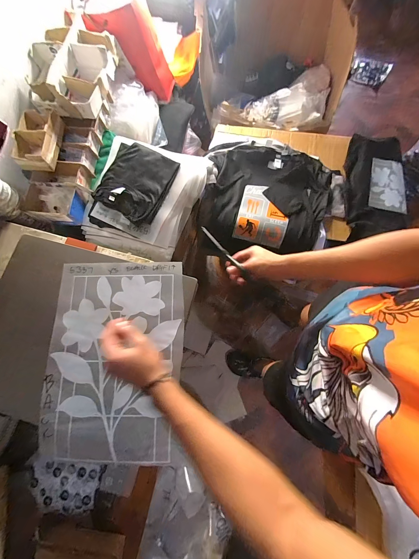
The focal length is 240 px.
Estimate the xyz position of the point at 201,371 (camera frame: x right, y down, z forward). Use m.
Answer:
(-0.045, 0.488, 1.309)

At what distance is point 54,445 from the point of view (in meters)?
0.476

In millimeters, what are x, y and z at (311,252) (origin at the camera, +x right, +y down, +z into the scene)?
(203, -54, 500)

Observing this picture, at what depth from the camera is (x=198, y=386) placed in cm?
127.6

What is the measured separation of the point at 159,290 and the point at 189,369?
0.870 meters

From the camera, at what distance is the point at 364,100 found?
5.971 ft

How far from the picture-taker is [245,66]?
4.624 ft

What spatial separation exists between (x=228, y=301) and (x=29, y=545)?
113.4cm

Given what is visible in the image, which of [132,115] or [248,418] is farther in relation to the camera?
[248,418]

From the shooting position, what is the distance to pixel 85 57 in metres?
0.754

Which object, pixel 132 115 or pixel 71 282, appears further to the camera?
pixel 132 115

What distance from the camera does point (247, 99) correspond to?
4.390 ft

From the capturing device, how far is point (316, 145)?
1.080m

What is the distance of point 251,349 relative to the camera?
4.494 feet

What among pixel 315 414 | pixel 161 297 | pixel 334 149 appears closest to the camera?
pixel 315 414

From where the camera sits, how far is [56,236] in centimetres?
70.1

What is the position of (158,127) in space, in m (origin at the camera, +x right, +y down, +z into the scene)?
(-0.223, -0.655, 1.031)

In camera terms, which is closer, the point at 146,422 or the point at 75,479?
the point at 146,422

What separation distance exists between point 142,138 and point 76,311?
0.812 metres

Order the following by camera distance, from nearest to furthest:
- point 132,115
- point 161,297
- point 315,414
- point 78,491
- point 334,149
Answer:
point 315,414 < point 161,297 < point 78,491 < point 132,115 < point 334,149

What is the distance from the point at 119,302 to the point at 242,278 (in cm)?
29.7

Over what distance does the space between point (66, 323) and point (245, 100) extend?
1.432 m

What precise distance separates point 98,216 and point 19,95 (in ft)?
1.457
